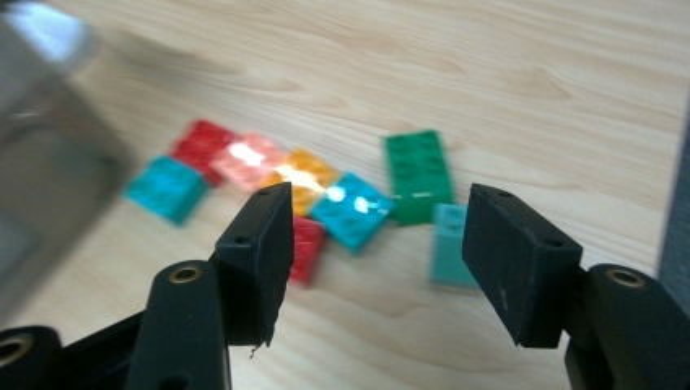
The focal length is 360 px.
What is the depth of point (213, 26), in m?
0.290
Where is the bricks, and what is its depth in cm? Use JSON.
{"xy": [326, 195], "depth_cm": 18.4}
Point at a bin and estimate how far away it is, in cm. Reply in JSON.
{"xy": [51, 163], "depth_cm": 24.0}
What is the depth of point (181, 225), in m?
0.207
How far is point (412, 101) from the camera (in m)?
0.231
